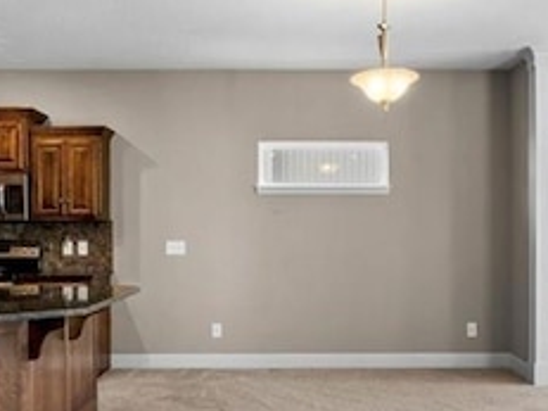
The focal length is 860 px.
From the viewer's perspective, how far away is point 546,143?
7378 mm

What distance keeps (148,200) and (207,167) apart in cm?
63

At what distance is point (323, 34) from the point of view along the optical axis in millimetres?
6584

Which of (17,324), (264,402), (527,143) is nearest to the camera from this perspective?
(17,324)

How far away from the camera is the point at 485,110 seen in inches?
322

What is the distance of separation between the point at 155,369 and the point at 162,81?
103 inches

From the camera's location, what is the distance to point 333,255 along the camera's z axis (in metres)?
8.01

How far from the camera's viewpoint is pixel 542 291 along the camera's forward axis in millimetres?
7340

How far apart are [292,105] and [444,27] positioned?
1.95 metres

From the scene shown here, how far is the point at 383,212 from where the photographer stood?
808cm

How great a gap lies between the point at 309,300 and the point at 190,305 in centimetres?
109

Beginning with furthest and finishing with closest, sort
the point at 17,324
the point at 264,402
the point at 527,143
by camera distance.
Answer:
the point at 527,143 → the point at 264,402 → the point at 17,324

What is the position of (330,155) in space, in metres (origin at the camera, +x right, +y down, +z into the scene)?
(0.51, -0.46, 8.04)

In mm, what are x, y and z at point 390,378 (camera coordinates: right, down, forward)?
(966, 1468, 7401)

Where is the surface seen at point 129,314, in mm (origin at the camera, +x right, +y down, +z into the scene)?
(-1331, 999, 7787)

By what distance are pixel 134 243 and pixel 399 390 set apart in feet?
8.84

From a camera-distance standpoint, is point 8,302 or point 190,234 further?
point 190,234

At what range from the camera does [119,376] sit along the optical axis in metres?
7.35

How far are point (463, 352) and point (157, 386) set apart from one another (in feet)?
9.57

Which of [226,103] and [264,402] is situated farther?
[226,103]

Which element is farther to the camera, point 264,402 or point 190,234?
point 190,234

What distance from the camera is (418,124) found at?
8.13 meters

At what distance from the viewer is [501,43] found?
23.1 ft
